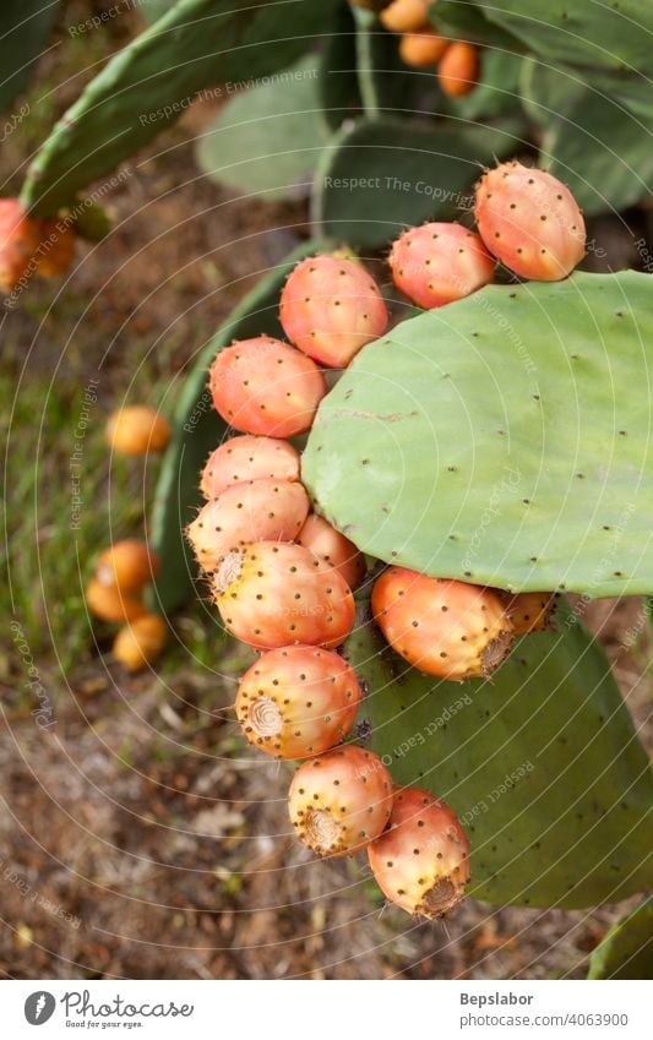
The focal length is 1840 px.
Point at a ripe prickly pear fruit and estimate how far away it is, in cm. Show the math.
Position in the image: (442, 624)
Edges: (373, 593), (506, 652)
Apparent size = √((506 - 373)² + (652 - 593)²) = 145 px
Actual size ≈ 7.2 cm
Depth = focal length × actual size / apparent size = 1840 × 7.2 / 145 = 91.4 cm
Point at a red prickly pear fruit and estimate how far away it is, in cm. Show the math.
Position in the image: (282, 597)
Edges: (213, 577), (353, 617)
Apparent size = √((353 - 213)² + (617 - 577)²) = 146 px
Actual size ≈ 7.1 cm
Depth = focal length × actual size / apparent size = 1840 × 7.1 / 146 = 89.5 cm
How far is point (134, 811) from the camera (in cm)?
130.9
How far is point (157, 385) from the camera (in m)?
1.557
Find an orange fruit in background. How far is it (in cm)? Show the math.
Position in the image: (137, 430)
Edges: (107, 430), (170, 431)
Apparent size = √((170 - 107)² + (431 - 430)²) = 63 px
Actual size ≈ 5.1 cm
Depth = focal length × actual size / apparent size = 1840 × 5.1 / 63 = 149.0 cm
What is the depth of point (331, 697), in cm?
87.9
